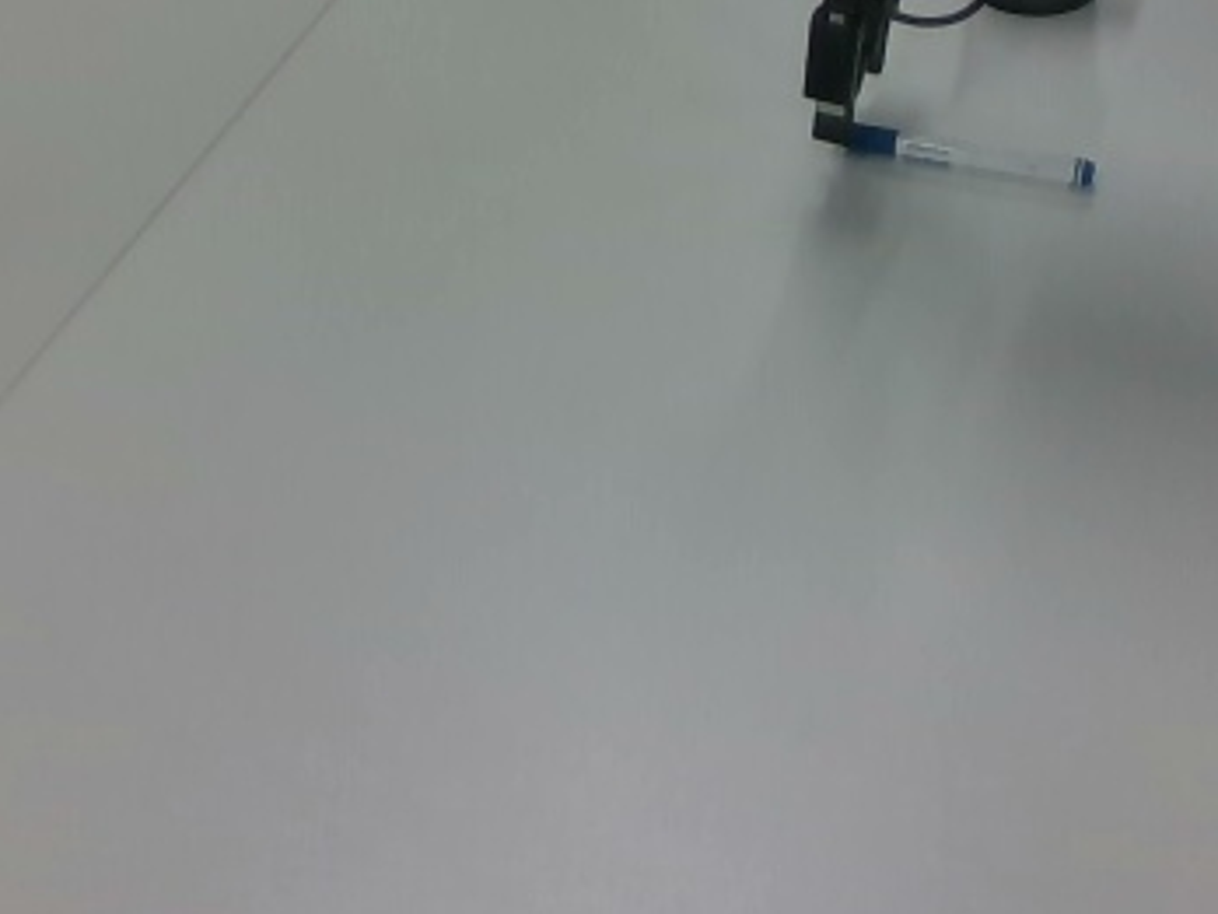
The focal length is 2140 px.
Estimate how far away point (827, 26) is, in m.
1.139
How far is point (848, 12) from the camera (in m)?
1.145
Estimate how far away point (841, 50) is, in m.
1.145
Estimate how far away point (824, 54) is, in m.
1.153
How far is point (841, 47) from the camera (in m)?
1.143
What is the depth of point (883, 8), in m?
1.172
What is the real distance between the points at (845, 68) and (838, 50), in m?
0.012
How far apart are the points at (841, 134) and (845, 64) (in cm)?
6.7
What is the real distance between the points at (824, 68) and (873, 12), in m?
0.047
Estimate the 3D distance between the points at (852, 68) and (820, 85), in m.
0.029
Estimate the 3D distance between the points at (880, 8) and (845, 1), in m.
0.031
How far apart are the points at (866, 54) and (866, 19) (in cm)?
2.1
